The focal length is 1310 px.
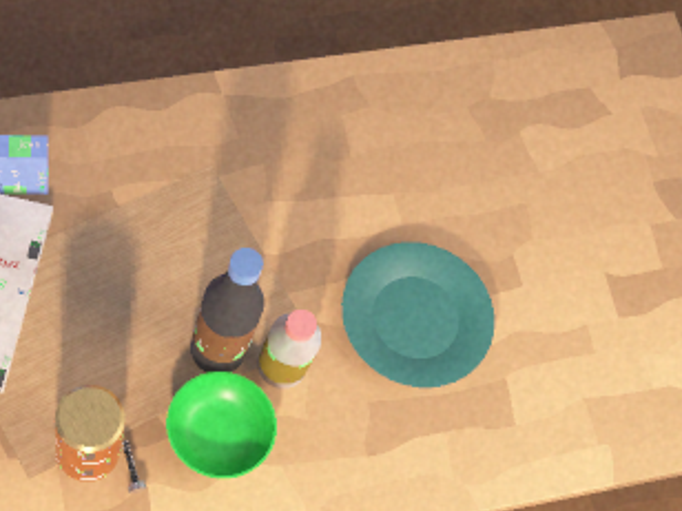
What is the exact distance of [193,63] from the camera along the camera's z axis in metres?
2.338

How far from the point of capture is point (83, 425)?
119.9 cm

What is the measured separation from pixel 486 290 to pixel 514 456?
7.32 inches

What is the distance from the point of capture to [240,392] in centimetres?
135.5

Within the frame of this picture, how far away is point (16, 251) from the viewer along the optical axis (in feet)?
4.495

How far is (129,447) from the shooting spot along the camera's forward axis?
4.306 feet

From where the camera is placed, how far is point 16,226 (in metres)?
1.381

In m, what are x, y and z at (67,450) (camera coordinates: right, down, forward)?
(-0.258, 0.184, 1.211)

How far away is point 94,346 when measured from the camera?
4.462 ft

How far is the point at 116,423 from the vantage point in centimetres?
120.7

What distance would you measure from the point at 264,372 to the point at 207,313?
142 millimetres

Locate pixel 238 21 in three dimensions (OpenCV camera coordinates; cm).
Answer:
(-18.8, -42.7, 239.2)

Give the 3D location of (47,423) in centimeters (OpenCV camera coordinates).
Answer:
(-30.1, 17.3, 131.6)

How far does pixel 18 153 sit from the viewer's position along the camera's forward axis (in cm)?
134.3
